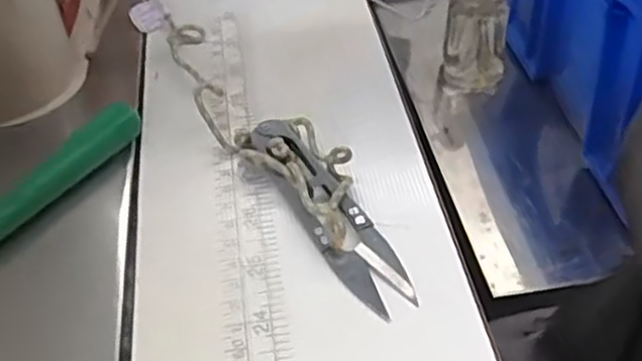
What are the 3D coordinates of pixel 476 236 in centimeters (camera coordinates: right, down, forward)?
(13.0, 4.7, 62.5)

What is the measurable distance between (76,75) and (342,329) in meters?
0.204

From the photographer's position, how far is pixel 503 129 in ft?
2.418

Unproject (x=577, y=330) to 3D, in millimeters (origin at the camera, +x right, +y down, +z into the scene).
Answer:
(142, 83, 414)

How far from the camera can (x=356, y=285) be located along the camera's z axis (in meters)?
0.268

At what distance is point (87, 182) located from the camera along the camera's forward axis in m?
0.306

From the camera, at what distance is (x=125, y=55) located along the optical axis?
0.389 meters

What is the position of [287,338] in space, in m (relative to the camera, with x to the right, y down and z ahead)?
(-0.011, 0.053, 0.254)

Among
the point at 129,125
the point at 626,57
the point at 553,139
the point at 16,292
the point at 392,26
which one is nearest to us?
the point at 16,292

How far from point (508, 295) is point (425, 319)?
348 mm

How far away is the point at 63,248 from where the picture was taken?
299 mm

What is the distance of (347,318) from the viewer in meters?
0.258

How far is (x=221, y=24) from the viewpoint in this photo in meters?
0.399

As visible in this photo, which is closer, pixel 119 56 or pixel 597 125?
pixel 119 56

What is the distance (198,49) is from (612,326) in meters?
0.248

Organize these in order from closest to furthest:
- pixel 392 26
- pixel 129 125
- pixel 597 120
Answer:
pixel 129 125
pixel 597 120
pixel 392 26

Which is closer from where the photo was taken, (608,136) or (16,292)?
(16,292)

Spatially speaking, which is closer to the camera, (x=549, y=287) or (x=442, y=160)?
(x=549, y=287)

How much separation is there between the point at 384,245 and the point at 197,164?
9.1 cm

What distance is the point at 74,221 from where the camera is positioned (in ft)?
0.991

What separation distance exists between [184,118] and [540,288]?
360 mm

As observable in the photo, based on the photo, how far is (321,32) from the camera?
39.3 cm
